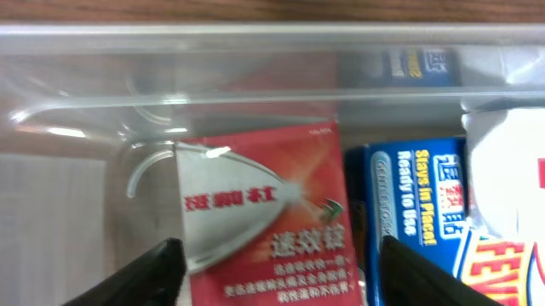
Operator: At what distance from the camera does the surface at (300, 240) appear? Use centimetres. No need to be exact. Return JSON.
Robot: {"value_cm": 11}
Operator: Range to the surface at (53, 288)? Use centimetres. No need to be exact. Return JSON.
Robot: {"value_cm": 13}
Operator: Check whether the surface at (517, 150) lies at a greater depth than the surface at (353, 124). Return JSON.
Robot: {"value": false}
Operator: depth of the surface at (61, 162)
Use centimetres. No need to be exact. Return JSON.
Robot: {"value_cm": 14}
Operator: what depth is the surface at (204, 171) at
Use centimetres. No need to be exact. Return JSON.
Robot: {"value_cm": 11}
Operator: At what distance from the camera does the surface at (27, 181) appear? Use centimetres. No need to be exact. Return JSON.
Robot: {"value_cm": 14}
